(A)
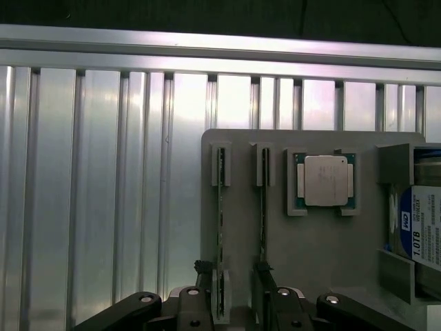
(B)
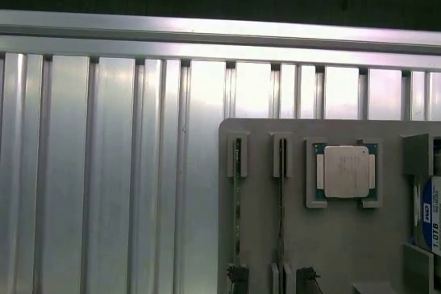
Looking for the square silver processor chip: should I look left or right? right
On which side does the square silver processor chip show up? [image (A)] right
